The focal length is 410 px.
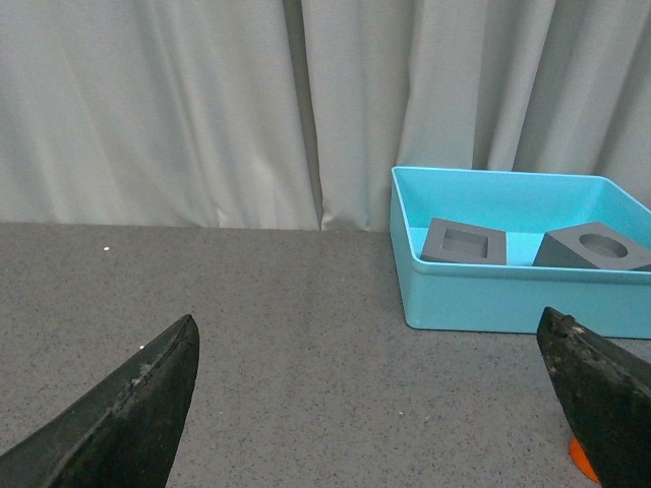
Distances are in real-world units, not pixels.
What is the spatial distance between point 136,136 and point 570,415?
59.3cm

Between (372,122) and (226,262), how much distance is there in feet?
0.92

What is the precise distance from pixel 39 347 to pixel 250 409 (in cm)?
24.8

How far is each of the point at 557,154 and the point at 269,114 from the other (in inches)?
16.62

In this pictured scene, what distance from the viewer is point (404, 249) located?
18.73 inches

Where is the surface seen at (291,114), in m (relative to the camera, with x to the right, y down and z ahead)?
(-0.044, -0.180, 0.539)

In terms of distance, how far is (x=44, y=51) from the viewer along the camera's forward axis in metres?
0.50

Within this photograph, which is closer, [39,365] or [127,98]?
[39,365]

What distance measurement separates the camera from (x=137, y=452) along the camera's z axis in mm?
72

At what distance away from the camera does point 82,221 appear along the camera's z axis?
25.23 inches

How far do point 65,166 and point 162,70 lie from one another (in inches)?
8.32

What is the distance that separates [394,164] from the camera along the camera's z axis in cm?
59.9

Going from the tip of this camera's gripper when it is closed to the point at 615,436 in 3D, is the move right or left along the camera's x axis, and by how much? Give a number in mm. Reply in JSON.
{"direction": "right", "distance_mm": 45}

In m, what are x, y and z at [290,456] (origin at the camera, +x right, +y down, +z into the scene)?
(-0.029, 0.175, 0.341)

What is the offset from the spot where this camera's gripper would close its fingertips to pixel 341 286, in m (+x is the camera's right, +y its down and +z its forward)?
(0.011, 0.029, 0.429)

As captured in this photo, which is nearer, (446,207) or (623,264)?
(623,264)

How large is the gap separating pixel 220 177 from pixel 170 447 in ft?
1.80

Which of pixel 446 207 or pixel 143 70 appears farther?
pixel 446 207

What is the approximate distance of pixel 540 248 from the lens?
1.657 feet

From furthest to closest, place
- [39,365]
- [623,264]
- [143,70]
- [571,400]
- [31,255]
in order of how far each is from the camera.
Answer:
[31,255] → [143,70] → [623,264] → [39,365] → [571,400]

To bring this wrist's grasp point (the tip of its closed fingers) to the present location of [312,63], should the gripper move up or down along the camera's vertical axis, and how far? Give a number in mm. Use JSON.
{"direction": "up", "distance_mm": 246}

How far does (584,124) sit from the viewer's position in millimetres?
569

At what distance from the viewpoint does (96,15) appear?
0.47m

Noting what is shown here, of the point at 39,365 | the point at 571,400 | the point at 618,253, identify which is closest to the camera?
the point at 571,400

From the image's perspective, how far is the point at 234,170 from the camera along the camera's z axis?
0.60 metres

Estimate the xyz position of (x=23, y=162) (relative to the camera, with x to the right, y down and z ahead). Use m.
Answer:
(-0.438, -0.128, 0.585)

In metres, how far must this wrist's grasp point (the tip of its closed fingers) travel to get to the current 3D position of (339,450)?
0.29
